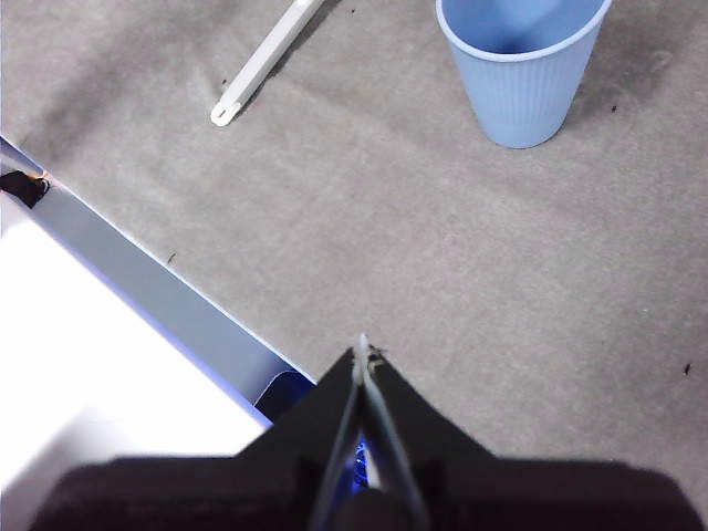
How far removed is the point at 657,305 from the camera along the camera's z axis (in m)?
0.283

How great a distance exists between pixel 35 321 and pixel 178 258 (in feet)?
0.441

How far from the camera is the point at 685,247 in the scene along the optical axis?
287 mm

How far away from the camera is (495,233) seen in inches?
12.64

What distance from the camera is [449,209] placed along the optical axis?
1.097ft

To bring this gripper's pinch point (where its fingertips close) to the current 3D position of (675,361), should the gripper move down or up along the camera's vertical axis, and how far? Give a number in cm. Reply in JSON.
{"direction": "down", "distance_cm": 2.7}

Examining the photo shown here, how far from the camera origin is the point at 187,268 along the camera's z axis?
0.378 m

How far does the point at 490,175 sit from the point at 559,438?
0.167m

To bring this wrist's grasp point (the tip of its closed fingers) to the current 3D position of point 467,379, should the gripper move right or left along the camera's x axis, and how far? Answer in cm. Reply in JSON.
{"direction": "right", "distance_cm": 6.3}

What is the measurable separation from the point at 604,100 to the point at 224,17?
1.059 ft

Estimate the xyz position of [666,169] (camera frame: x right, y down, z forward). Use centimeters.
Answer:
(18.3, -5.7, 30.2)

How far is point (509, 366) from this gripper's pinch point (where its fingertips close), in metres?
0.187

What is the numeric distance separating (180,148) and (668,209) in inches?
14.05

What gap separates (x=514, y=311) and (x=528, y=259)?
3.4 centimetres

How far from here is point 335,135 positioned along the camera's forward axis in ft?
1.233

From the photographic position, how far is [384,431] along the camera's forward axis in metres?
0.094

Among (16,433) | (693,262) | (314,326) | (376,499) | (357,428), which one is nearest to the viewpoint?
(376,499)

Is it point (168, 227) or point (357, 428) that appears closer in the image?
point (357, 428)

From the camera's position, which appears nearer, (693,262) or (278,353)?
(693,262)

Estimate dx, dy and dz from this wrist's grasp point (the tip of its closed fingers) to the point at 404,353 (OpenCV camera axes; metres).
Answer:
(0.026, 0.031, 0.181)

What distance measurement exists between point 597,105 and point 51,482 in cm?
46.0

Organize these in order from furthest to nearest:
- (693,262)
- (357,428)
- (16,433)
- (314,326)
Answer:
(16,433), (314,326), (693,262), (357,428)

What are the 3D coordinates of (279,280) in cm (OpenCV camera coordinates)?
(-5.9, 1.2, 35.4)

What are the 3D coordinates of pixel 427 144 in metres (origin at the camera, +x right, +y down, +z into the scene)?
(0.046, -0.085, 0.352)

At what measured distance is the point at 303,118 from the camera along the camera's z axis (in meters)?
0.388

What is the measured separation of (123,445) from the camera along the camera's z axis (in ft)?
1.154

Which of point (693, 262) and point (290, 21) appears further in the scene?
point (290, 21)
